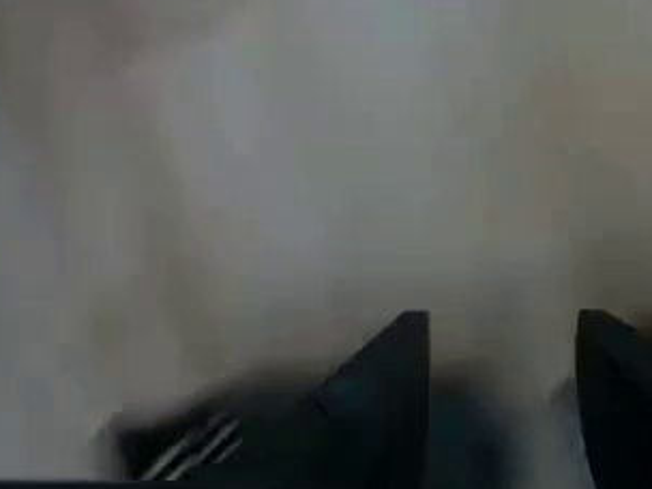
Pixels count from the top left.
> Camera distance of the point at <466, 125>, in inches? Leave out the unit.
8
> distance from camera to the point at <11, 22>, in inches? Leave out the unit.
9
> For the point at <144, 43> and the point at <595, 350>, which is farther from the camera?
point at <144, 43>
